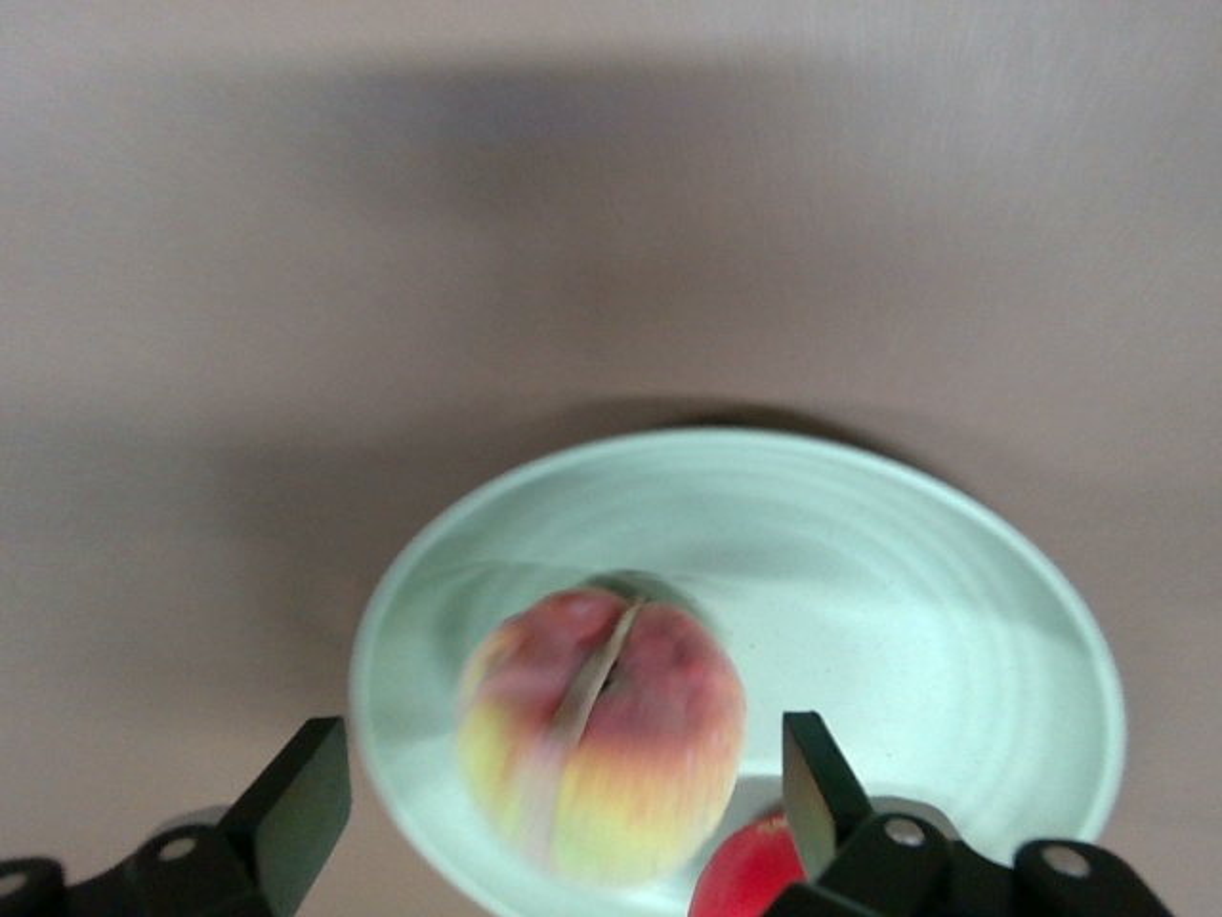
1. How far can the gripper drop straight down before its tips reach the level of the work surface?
The drop is 7.2 cm.
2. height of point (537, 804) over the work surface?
Its height is 7.1 cm.
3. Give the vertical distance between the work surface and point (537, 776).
It's 6.9 cm up.
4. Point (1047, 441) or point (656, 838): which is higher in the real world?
It's point (656, 838).
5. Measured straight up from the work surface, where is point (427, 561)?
It's 1.6 cm up.
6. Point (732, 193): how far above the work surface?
Its height is 0.0 cm.
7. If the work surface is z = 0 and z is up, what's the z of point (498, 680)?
Its height is 5.0 cm.
